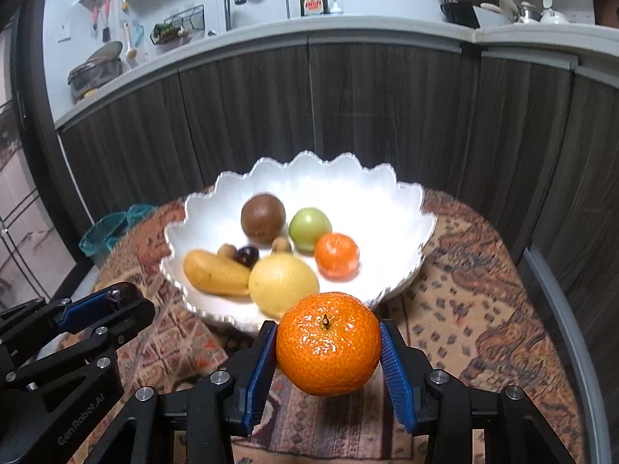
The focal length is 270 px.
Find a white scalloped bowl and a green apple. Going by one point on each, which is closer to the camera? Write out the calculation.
White scalloped bowl: pixel (365, 206), depth ≈ 33.3 cm
Green apple: pixel (310, 223), depth ≈ 27.6 cm
Depths: 27.6 < 33.3
Answer: green apple
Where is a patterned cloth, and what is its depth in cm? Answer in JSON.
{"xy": [339, 456], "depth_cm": 14.8}
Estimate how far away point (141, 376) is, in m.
0.19
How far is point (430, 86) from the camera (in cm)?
54.8
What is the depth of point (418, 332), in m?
0.22
